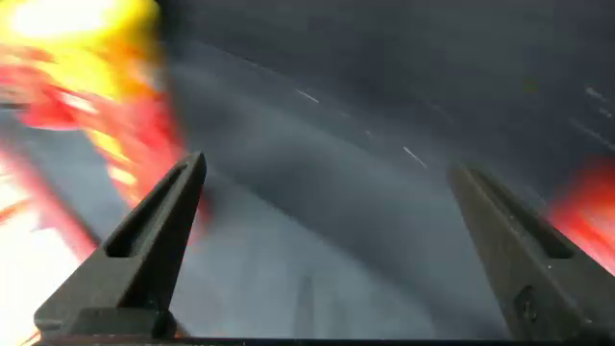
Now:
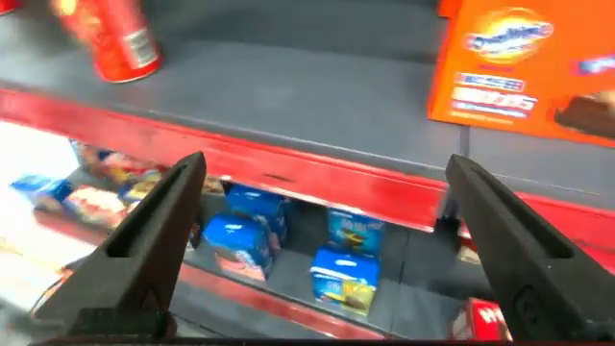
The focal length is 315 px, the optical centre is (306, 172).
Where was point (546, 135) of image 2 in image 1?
out of view
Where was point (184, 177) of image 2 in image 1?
on the gripper
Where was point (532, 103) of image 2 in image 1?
out of view
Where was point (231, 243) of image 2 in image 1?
out of view
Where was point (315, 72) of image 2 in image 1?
[365, 323]
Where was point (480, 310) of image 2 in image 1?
out of view
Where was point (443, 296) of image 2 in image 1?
out of view
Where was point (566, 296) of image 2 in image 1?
on the gripper
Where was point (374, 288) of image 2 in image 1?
out of view
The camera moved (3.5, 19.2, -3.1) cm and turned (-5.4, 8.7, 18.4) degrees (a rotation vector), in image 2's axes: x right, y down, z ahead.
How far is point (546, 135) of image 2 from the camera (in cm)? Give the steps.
In image 1: out of view, so can't triangulate
Estimated depth: about 23.3 cm
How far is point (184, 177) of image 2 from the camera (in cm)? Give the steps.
In image 1: it moves with the camera, so can't triangulate
Estimated depth: about 10.4 cm
